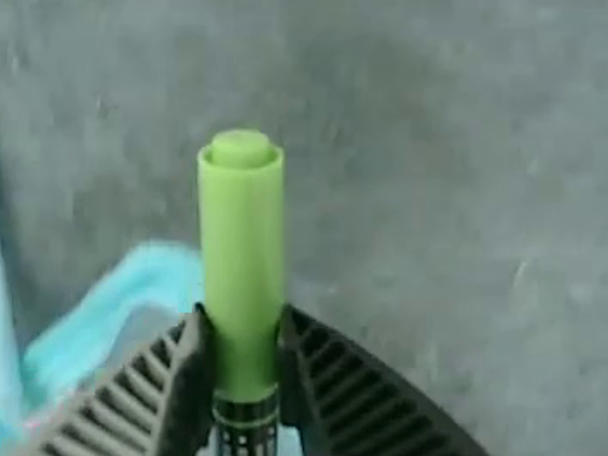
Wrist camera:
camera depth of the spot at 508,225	0.273 m
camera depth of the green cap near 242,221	0.117 m
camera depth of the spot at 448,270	0.268 m
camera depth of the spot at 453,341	0.266 m
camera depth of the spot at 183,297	0.251 m
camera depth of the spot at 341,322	0.261 m
